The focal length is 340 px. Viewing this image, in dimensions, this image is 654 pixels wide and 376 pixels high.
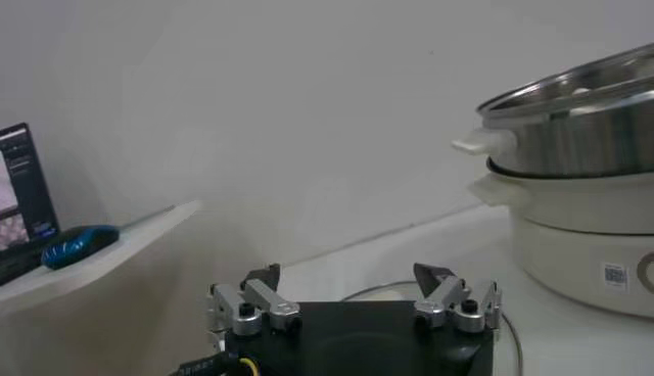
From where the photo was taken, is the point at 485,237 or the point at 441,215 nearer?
the point at 485,237

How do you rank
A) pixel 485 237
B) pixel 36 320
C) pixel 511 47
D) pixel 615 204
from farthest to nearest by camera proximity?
pixel 36 320 → pixel 511 47 → pixel 485 237 → pixel 615 204

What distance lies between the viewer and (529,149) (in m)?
0.324

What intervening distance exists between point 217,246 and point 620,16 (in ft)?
2.977

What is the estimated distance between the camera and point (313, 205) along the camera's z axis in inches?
28.07

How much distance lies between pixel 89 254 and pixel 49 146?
0.456 m

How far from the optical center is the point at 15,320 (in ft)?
2.640

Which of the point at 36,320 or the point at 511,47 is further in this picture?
the point at 36,320

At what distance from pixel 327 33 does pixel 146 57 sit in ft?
1.180

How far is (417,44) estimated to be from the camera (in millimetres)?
637

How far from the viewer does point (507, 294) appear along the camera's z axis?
40.7 cm

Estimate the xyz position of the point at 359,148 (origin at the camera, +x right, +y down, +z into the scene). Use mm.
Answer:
(59, -86, 684)

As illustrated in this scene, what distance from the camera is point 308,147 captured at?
2.251 ft

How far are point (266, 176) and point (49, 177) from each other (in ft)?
1.539

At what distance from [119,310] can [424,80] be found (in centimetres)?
85.7

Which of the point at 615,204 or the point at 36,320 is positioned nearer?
the point at 615,204

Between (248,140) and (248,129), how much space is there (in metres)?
0.023

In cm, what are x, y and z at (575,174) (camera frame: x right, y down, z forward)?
(21.8, -1.5, 29.5)

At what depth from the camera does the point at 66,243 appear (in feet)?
1.310

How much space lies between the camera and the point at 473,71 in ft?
2.112

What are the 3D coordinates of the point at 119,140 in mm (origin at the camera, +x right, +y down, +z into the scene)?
(-440, -105, 694)

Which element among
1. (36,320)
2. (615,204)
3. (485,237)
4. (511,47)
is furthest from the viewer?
(36,320)

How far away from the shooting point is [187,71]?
660mm
